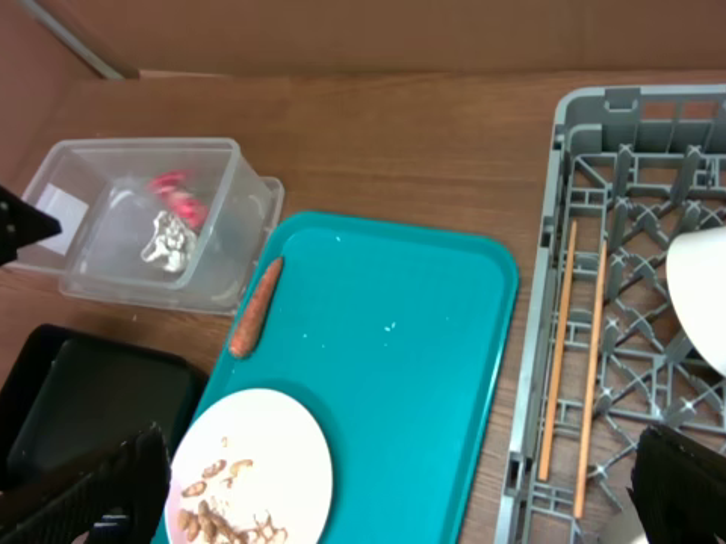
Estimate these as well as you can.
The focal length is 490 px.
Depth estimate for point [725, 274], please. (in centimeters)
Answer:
31.4
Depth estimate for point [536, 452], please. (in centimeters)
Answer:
39.5
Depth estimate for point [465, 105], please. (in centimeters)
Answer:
60.3
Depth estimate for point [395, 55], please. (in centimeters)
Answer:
64.5
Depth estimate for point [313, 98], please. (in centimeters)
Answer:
70.6
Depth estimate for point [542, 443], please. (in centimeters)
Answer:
40.9
